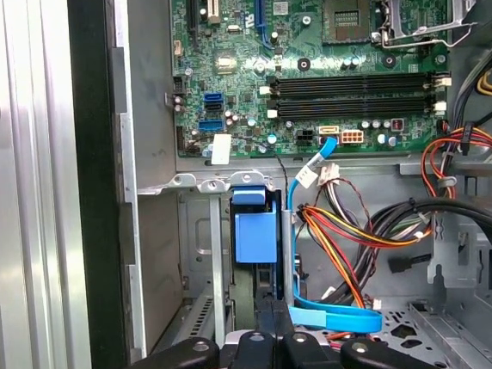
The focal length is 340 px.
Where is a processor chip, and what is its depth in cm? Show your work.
Position in the image: (346, 15)
Endpoints: (322, 20), (370, 20)
Apparent span = 370 − 322 = 48 px
Physical span ≈ 4.1 cm
Depth = focal length × physical span / apparent span = 340 × 4.1 / 48 = 29.0 cm
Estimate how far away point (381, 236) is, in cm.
25.3
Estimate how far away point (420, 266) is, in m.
0.32
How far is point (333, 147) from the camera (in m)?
0.26
